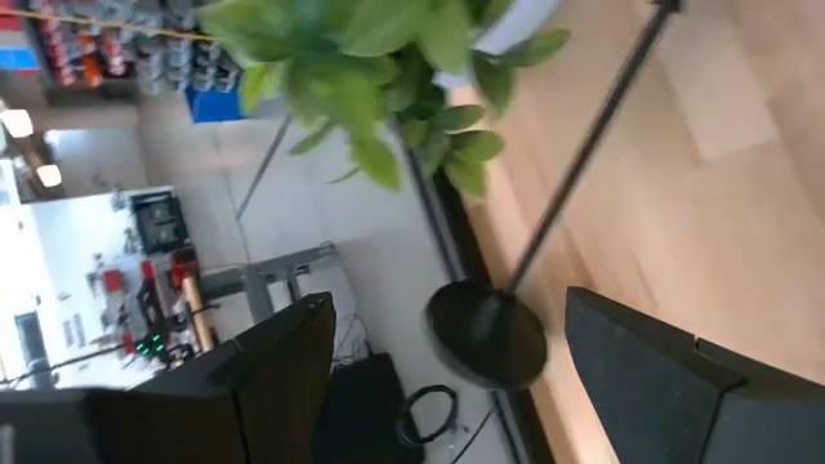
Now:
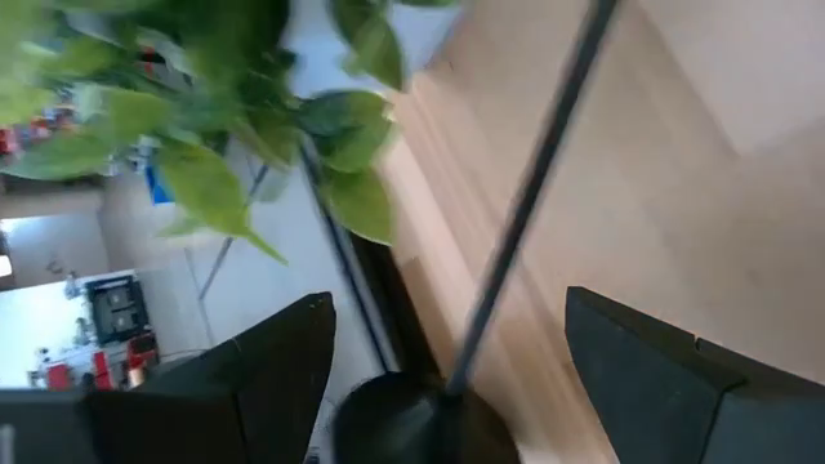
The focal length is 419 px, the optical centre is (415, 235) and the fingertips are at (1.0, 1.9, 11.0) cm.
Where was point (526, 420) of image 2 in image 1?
[554, 323]
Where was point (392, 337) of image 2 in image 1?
[460, 255]
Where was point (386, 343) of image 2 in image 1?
[455, 259]
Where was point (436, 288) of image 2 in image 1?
[496, 227]
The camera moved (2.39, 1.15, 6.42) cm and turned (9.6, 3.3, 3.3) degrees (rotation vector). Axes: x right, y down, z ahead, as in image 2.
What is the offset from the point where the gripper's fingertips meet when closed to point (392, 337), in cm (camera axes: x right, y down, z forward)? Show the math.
Same point in image 1: (460, 255)
Lens distortion: small
With the camera's turn undone = (460, 255) rotated by (-9.6, -3.3, -3.3) degrees = (440, 324)
Parallax in x = 440 - 392 = 48 px
Pixels from centre = 440 - 415 = 25 px
Depth = (focal length * move right - pixels from centre * move ahead) / parallax = (419 * 2.39 - 25 * 6.42) / 48 = (1001.41 - 160.5) / 48 = 840.91 / 48 = 17.5 cm
Right of the camera = (x - centre x) * depth / focal length = (392 - 415) * 17.5 / 419 = -1.0 cm
Down from the camera = (y - centre y) * depth / focal length = (337 - 235) * 17.5 / 419 = 4.3 cm
From the fingertips = (right, down, depth) - fingertips = (-1.0, 4.3, 17.5) - (1.0, 1.9, 11.0) = (-2.0, 2.4, 6.5) cm
Between the fingers? no
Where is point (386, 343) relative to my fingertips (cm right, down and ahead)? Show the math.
Same point in image 1: (455, 259)
Lens distortion: small
With the camera's turn undone = (455, 259) rotated by (-9.6, -3.3, -3.3) degrees = (435, 329)
Parallax in x = 435 - 386 = 49 px
Pixels from centre = 435 - 415 = 20 px
Depth = (focal length * move right - pixels from centre * move ahead) / parallax = (419 * 2.39 - 20 * 6.42) / 49 = (1001.41 - 128.4) / 49 = 873.01 / 49 = 17.8 cm
Right of the camera = (x - centre x) * depth / focal length = (386 - 415) * 17.8 / 419 = -1.2 cm
Down from the camera = (y - centre y) * depth / focal length = (343 - 235) * 17.8 / 419 = 4.6 cm
From the fingertips = (right, down, depth) - fingertips = (-1.2, 4.6, 17.8) - (1.0, 1.9, 11.0) = (-2.2, 2.7, 6.8) cm
Between the fingers? no
